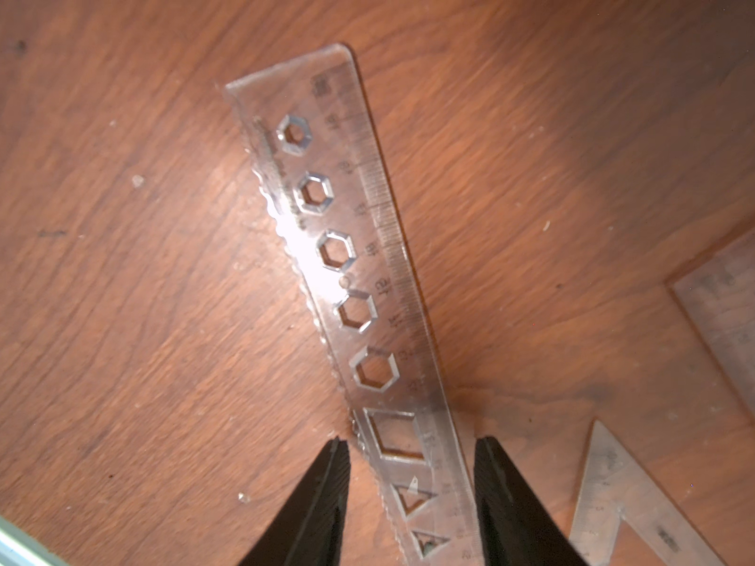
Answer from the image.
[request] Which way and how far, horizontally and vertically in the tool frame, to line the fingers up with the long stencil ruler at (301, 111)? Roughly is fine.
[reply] left 3 centimeters, then up 9 centimeters
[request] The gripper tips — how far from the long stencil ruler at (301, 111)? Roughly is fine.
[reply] 9 centimeters
